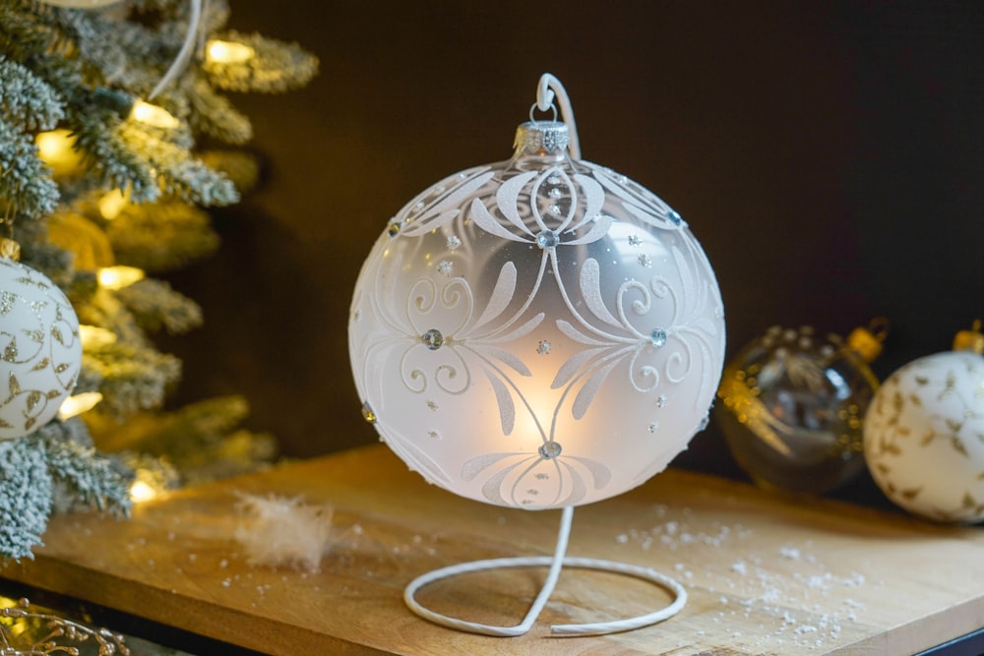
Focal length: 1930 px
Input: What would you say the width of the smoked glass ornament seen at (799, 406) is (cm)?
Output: 6.8 centimetres
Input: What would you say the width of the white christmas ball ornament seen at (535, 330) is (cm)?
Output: 12.2 centimetres
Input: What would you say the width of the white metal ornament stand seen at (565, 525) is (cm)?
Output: 9.1 centimetres
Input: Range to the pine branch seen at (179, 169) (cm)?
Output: About 73.4 centimetres.
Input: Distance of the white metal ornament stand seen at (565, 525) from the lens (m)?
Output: It's 0.670 metres away.
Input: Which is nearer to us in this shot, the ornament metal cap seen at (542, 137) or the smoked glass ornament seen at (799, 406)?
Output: Going with the ornament metal cap.
